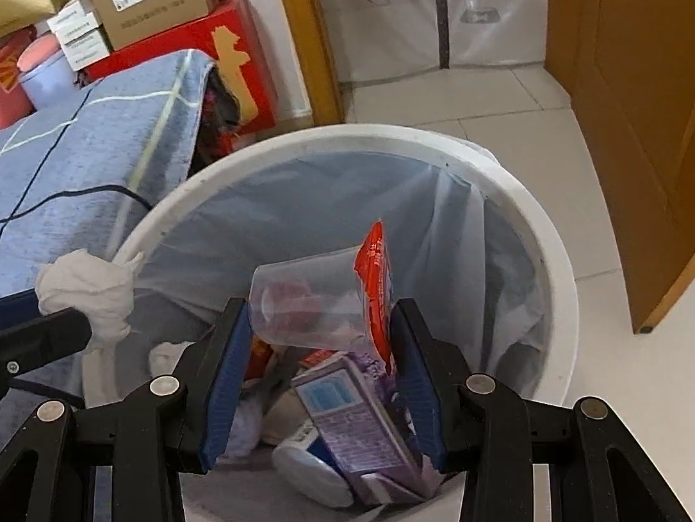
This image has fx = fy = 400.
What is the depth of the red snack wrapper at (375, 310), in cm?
10.9
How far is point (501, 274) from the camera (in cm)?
19.5
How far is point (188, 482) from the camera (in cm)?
13.6
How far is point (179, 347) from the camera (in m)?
0.215
